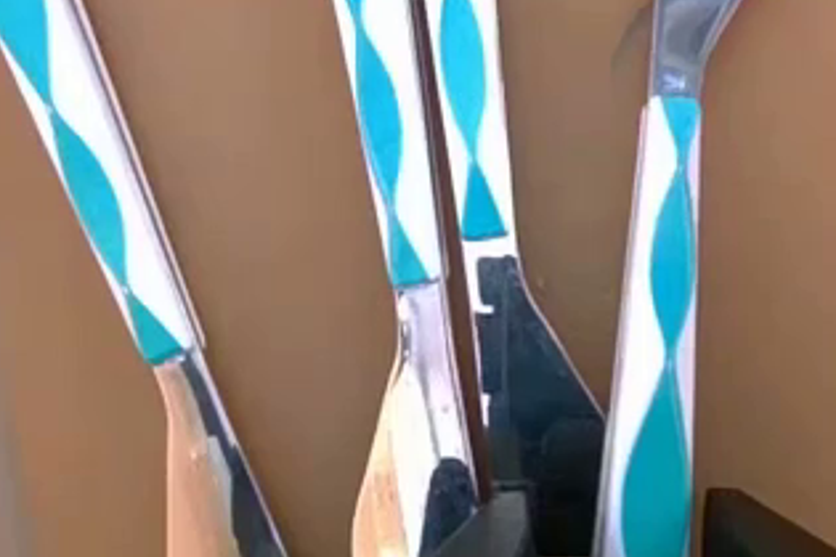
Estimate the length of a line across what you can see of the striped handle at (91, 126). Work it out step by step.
Physical size ≈ 1.0 cm
Opposite edges: (46, 147), (121, 114)
Size in the image = √((121 - 46)² + (147 - 114)²) = 82 px
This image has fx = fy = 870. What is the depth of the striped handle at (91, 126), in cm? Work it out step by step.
Depth = focal length × physical size / size in the image = 870 × 1.0 / 82 = 10.6 cm
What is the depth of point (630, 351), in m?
0.10
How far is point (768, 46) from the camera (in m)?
0.11
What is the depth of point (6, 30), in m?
0.11
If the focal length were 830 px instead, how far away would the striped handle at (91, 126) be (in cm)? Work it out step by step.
Depth = focal length × physical size / size in the image = 830 × 1.0 / 82 = 10.1 cm
